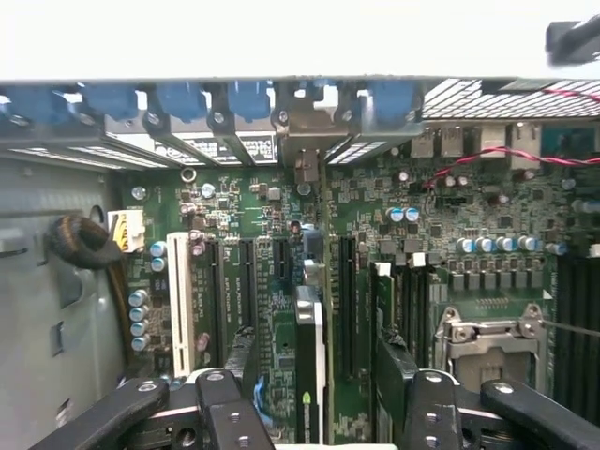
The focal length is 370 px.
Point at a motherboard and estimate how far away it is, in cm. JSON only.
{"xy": [426, 252], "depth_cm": 21.9}
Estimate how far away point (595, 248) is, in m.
0.224
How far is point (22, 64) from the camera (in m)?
0.075
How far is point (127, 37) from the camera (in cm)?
7.5
